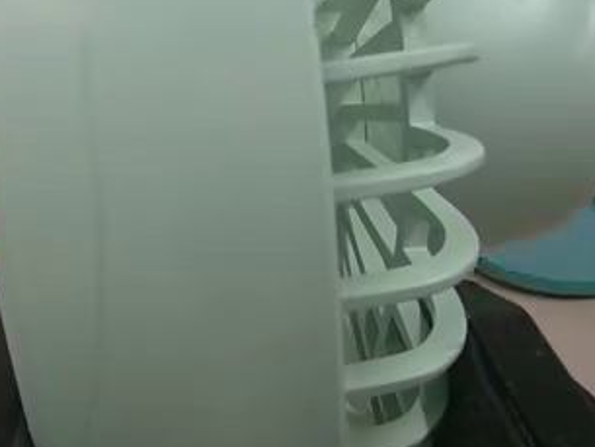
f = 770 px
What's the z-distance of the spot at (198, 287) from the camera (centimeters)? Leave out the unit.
5.6
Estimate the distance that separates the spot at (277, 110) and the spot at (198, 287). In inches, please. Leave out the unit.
0.6
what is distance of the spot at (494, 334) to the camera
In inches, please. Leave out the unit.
3.0
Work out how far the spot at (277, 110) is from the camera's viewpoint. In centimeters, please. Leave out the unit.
5.8
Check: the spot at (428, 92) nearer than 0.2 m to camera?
Yes.
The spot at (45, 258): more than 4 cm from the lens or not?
Yes.
